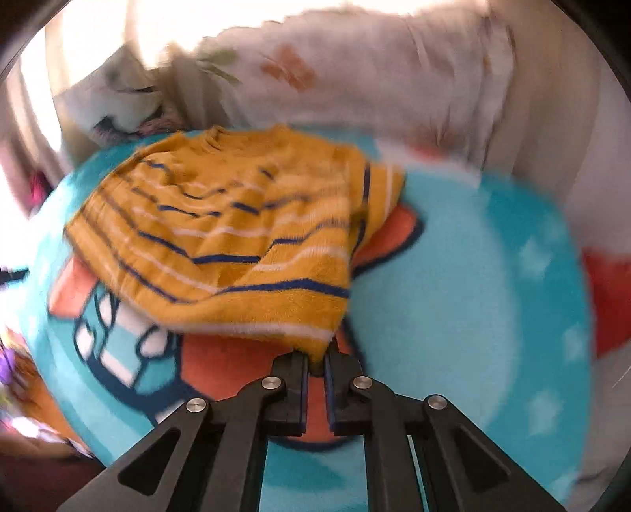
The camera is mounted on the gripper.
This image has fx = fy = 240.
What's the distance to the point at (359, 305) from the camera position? 184mm.
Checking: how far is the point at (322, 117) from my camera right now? 313mm.
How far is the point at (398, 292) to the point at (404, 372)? 65mm.
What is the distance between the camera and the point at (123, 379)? 153mm.
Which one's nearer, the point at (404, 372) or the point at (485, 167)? The point at (404, 372).
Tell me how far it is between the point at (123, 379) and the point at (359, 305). 221mm.
